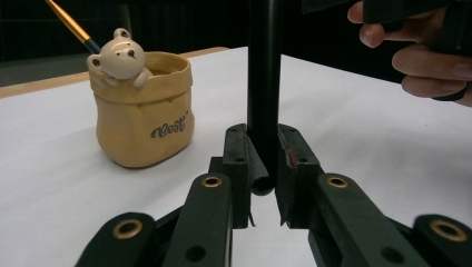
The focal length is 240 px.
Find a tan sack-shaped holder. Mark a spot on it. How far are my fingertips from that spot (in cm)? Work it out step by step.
Where the fingertips would meet: at (256, 149), depth ≈ 11.4 cm
Tan sack-shaped holder: at (145, 119), depth ≈ 18.0 cm
Forward = object depth − fingertip depth = 18.0 − 11.4 = 6.6 cm
Right of the fingertips ≈ -7.8 cm
Down from the fingertips ≈ -1.8 cm
Total distance = √(forward² + right² + down²) = √(6.6² + (-7.8)² + (-1.8)²) = 10.4 cm
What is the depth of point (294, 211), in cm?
6.9
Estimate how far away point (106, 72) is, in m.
0.154
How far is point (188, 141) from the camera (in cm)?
23.0
